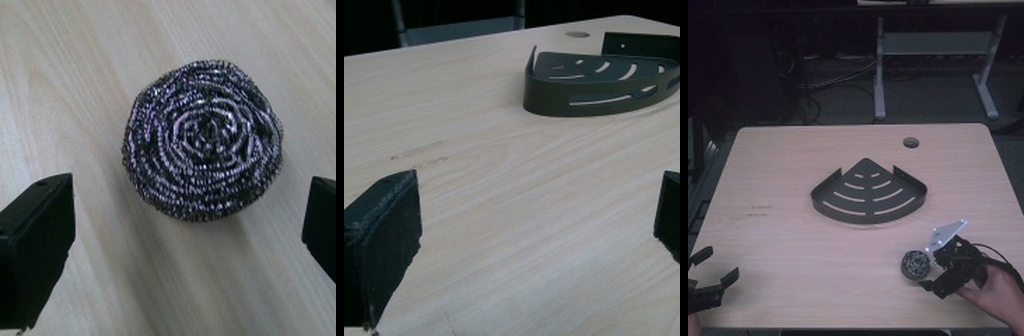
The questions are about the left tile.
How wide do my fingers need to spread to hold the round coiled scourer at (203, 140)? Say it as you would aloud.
Fifty-seven millimetres.
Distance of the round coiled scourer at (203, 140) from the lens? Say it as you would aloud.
One hundred eight millimetres.
